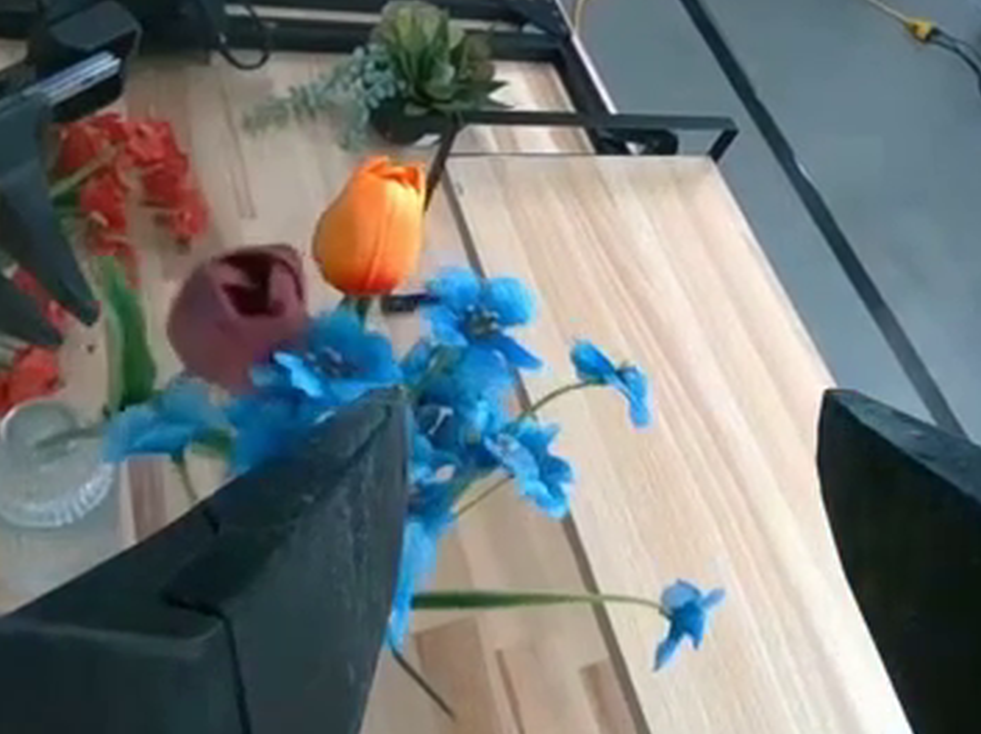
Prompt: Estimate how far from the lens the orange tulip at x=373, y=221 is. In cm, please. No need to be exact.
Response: Maybe 27 centimetres.

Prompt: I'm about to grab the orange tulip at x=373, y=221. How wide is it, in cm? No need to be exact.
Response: Probably around 3 centimetres.

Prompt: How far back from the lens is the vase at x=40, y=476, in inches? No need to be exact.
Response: 15 inches or so.

